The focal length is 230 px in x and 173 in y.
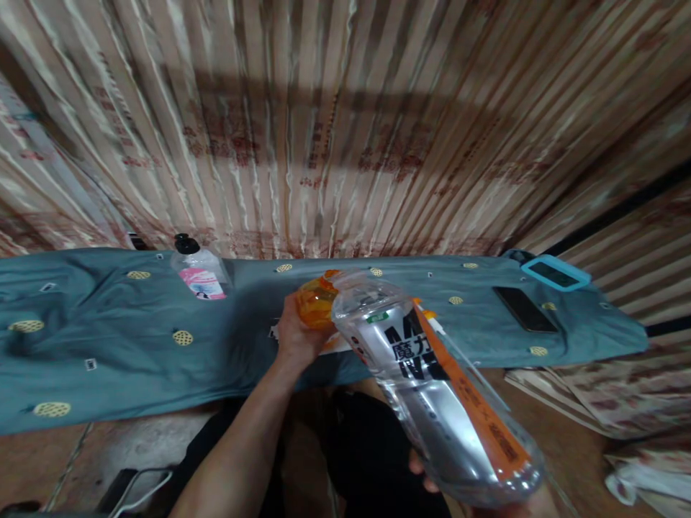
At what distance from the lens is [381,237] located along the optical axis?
1.047 meters

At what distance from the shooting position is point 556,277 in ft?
2.444

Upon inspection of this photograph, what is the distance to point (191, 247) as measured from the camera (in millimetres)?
326

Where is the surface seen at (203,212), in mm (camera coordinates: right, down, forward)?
(-585, -250, 893)

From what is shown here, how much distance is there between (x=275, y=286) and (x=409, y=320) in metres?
0.375

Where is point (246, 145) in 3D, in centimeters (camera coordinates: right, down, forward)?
(-31.8, -47.8, 72.2)

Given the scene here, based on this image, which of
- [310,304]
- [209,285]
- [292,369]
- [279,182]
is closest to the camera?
[292,369]

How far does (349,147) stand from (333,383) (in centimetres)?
88.2

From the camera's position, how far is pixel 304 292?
29.9cm

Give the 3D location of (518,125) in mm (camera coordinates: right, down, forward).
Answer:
(588, -607, 896)

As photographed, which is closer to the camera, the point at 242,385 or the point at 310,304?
the point at 310,304

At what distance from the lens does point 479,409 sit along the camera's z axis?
173 millimetres

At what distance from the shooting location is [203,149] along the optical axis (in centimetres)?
70.6

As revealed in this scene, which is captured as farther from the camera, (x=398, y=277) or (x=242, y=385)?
(x=398, y=277)

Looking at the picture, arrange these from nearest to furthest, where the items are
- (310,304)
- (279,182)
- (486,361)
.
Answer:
(310,304) → (486,361) → (279,182)

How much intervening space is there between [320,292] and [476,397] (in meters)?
0.197

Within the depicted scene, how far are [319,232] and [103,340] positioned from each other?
0.766 m

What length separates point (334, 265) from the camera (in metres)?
0.594

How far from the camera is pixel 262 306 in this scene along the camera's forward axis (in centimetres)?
46.3

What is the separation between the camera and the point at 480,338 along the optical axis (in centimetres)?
52.3

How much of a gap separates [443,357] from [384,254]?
37.50 inches

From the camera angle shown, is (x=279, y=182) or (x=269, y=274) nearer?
(x=269, y=274)

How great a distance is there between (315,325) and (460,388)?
0.176m
